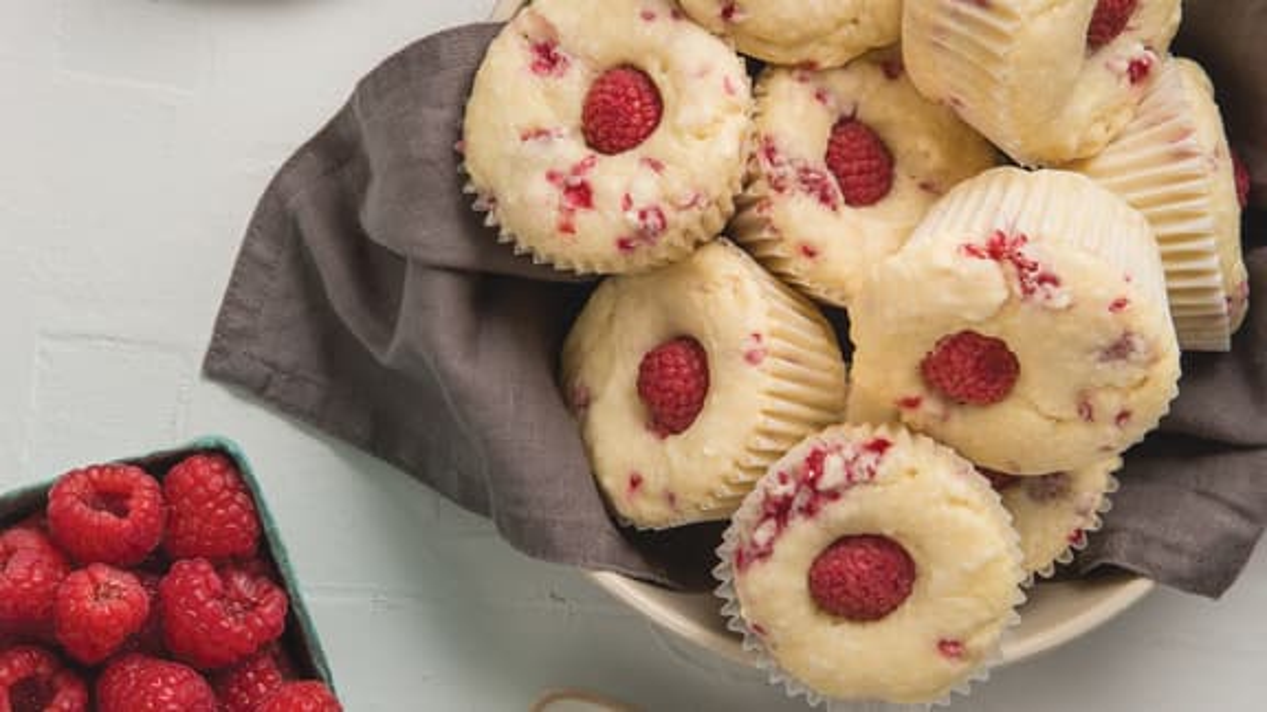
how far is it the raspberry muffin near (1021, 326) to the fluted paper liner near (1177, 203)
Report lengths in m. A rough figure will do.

Approx. 0.06 m.

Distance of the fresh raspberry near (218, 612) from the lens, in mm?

Approx. 591 mm.

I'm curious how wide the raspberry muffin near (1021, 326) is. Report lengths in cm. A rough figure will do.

Approx. 7 cm.

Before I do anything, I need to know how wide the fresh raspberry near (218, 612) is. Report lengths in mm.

Approx. 27 mm.

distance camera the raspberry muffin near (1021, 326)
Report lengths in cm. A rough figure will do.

Approx. 61 cm.

